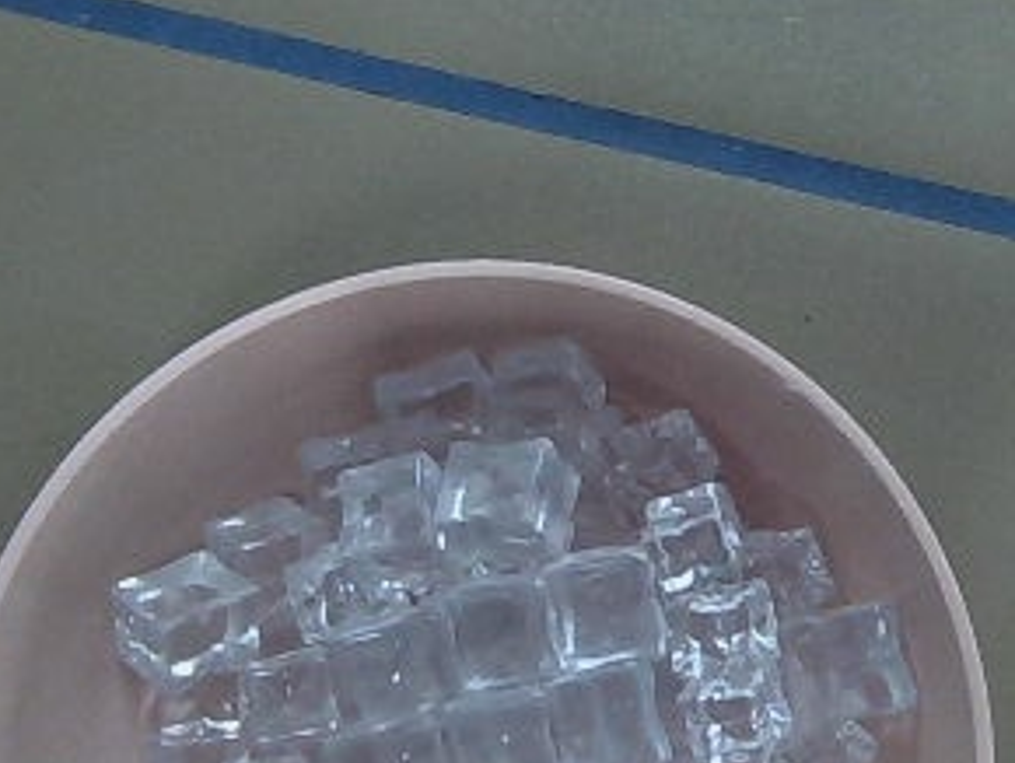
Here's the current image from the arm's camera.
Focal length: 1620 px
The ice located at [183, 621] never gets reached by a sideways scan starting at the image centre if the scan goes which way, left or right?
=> Right.
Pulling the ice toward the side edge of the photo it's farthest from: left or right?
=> Right.
